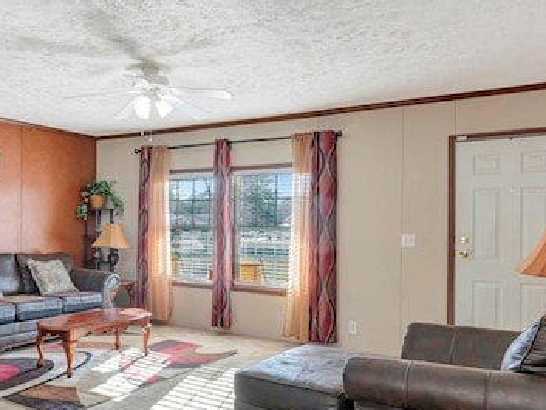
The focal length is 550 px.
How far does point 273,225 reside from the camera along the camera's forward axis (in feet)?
20.1

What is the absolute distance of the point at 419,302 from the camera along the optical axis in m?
5.27

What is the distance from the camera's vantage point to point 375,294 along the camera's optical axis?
18.0ft

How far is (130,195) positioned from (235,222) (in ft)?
5.26

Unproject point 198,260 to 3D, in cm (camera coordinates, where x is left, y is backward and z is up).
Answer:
(91, -658, -68)

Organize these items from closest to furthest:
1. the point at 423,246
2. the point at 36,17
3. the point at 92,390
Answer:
the point at 36,17 → the point at 92,390 → the point at 423,246

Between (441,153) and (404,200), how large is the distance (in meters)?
0.52

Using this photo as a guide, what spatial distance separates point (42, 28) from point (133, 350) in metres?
3.09

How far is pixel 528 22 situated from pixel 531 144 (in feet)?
5.58

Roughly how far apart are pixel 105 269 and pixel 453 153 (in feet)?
14.3

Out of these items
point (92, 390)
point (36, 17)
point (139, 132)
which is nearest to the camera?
point (36, 17)

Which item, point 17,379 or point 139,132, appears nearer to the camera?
point 17,379

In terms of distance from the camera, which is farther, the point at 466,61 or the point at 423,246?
the point at 423,246

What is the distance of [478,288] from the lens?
504 centimetres

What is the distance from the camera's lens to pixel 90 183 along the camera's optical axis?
275 inches

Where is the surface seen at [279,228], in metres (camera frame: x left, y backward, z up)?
(-0.05, -6.10, -0.26)

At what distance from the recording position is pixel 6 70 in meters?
4.04

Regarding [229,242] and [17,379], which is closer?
[17,379]

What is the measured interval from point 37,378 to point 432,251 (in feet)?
11.9

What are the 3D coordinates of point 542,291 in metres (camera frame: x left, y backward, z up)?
(-2.18, -4.83, -0.73)

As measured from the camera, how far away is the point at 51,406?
11.1ft

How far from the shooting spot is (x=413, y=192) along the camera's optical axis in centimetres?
538

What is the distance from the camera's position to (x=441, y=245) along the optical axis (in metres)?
5.22
